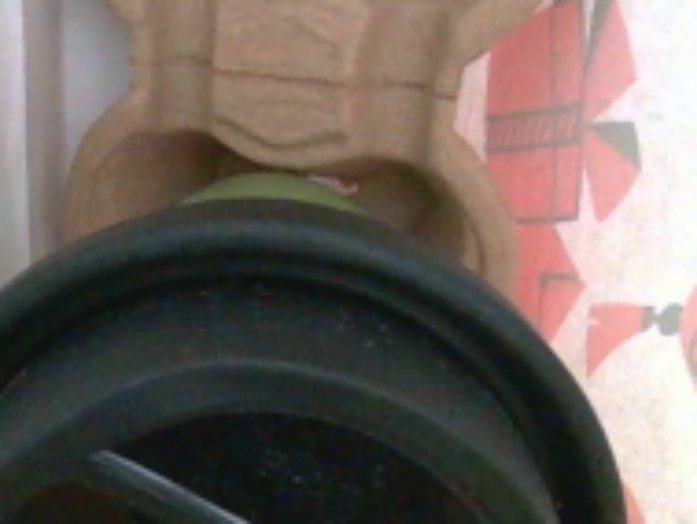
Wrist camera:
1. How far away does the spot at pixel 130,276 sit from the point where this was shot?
About 7.9cm
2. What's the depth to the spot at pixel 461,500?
About 7.3cm
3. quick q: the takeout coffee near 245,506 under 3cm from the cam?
No
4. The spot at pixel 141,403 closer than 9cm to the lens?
Yes
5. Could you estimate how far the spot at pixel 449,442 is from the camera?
About 7.1cm
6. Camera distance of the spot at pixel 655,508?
About 13.5cm
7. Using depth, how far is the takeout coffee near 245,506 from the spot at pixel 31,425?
About 2.1cm
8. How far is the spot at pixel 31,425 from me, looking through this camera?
About 6.8cm
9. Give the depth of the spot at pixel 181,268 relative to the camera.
About 7.9cm
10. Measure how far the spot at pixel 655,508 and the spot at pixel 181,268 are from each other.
About 9.5cm
